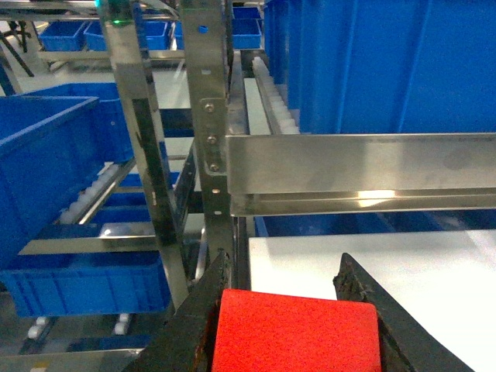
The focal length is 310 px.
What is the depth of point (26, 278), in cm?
77.5
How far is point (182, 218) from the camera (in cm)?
59.3
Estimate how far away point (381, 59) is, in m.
0.295
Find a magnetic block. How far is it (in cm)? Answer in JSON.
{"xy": [297, 332], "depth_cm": 6.5}
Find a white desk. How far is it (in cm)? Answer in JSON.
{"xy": [404, 267], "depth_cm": 41.8}
